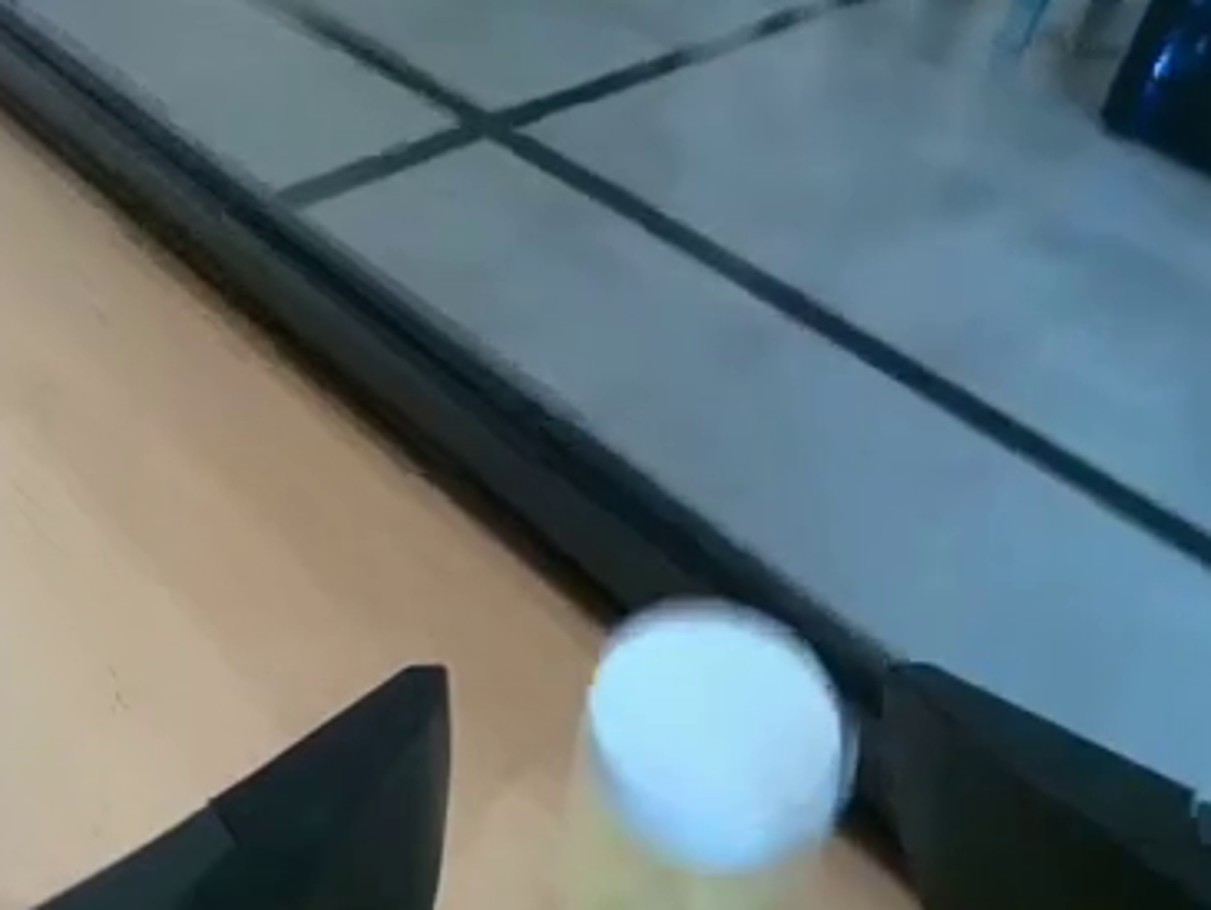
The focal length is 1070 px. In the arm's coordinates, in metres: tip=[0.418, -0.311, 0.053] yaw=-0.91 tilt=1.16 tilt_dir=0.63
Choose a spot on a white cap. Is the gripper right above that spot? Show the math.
White cap: at (713, 716)
Going straight down, the gripper lands at: (687, 717)
Offset right in the image ≈ 0.003 m
Offset up in the image ≈ 0.000 m
Image right, in the arm's axes = (cos(yaw), sin(yaw)) = (cos(-0.91), sin(-0.91)) = (0.614, -0.790)
Image up, in the arm's axes = (-sin(yaw), cos(yaw)) = (0.790, 0.614)
Move = offset right * image right + offset up * image up = 0.003 * (0.614, -0.790) + 0.000 * (0.790, 0.614) = (0.002, -0.002) m
Goal = tip + move = (0.418, -0.311) + (0.002, -0.002) = (0.420, -0.313) m
Distance to move = sqrt(0.002^2 + (-0.002)^2) = 0.003 m
Lined up (within 0.02 m)? 0.003 < 0.02, so yes
